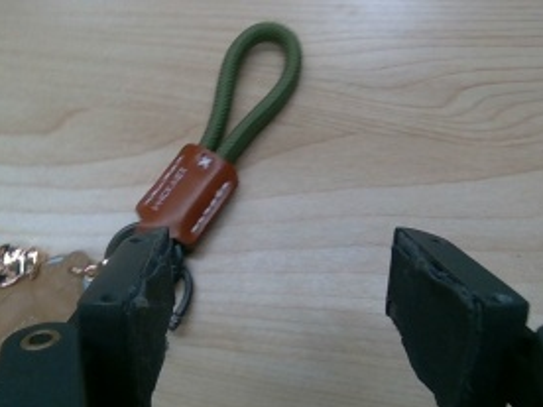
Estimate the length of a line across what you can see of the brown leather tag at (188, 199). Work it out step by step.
Actual size ≈ 2.4 cm
Edges: (160, 177), (213, 218)
Size in pixels = √((213 - 160)² + (218 - 177)²) = 67 px
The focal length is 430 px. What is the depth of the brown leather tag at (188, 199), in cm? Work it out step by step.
Depth = focal length × actual size / size in pixels = 430 × 2.4 / 67 = 15.4 cm
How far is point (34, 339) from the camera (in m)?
0.068
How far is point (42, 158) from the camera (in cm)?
16.9
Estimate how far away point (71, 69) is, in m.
0.182
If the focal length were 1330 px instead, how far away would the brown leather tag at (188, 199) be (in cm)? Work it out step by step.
Depth = focal length × actual size / size in pixels = 1330 × 2.4 / 67 = 47.6 cm
